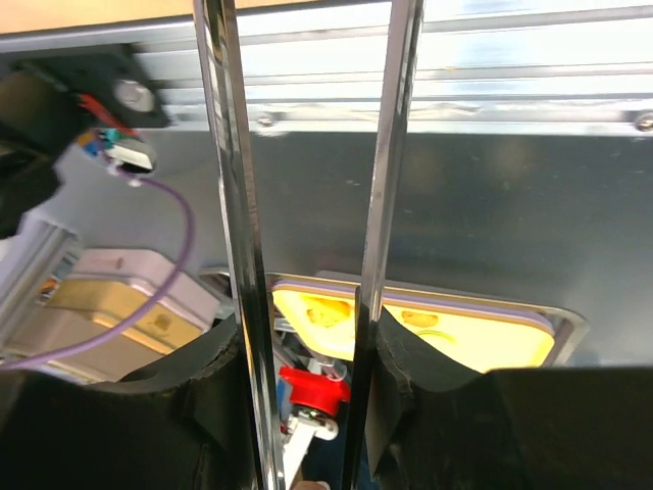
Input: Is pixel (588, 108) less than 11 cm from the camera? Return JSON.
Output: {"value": false}
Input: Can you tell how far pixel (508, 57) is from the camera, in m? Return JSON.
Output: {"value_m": 0.220}
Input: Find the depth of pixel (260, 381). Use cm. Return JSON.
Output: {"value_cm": 10.2}
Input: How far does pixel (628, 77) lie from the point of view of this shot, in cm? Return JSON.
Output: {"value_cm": 21.2}
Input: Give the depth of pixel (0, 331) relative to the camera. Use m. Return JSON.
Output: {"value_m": 0.550}
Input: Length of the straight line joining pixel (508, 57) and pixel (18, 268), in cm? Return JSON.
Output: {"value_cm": 66.7}
